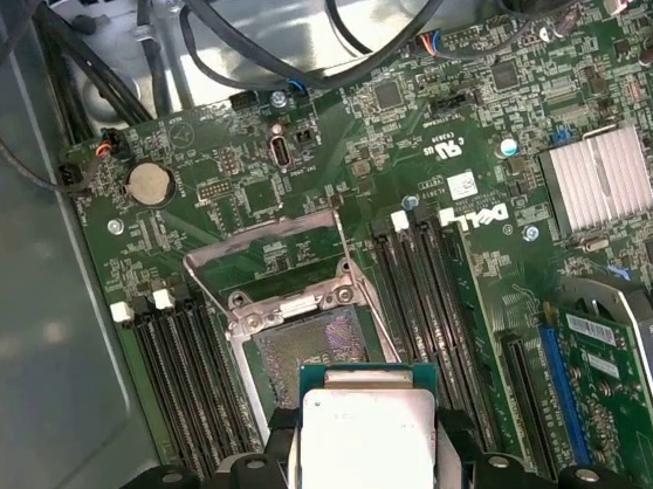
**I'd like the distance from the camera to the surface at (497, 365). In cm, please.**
19.9cm

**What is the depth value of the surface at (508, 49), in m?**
0.227m

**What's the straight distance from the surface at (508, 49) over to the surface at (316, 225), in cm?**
13.0cm

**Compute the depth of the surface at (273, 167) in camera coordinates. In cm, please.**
23.1cm

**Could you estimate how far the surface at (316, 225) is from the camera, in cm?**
23.1cm

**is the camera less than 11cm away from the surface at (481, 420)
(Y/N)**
N

